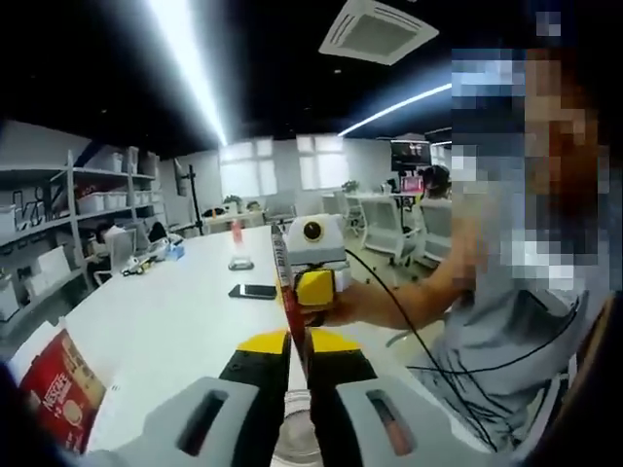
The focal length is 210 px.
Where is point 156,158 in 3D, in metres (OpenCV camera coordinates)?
(-3.530, -1.822, 3.625)

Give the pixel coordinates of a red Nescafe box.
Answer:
(60,397)

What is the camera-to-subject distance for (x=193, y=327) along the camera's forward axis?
1.500 ft

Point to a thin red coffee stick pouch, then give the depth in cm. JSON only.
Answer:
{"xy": [288, 282], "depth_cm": 12.2}

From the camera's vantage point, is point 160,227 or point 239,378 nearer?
point 239,378

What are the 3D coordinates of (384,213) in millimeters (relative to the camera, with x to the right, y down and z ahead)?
(743, -209, 1854)

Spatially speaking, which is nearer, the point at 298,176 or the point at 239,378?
the point at 239,378

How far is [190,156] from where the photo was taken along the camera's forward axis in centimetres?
459.3

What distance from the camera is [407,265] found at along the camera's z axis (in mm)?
2264

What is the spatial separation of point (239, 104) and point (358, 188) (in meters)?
3.460

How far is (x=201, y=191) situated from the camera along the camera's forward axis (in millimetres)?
4800

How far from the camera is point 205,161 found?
471.8 cm

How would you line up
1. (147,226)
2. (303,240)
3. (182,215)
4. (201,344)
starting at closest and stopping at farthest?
(303,240) < (201,344) < (147,226) < (182,215)

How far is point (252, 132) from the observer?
4583 mm

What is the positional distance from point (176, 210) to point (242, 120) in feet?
8.711

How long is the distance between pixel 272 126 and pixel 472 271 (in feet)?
16.544

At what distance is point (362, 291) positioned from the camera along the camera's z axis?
0.949 feet

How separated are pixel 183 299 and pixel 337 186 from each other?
5.133 m

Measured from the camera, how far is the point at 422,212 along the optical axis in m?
1.584

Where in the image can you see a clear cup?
[297, 443]

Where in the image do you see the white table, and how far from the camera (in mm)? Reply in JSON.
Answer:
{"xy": [176, 322], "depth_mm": 472}

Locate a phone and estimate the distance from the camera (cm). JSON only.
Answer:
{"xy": [253, 290], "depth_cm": 65.5}
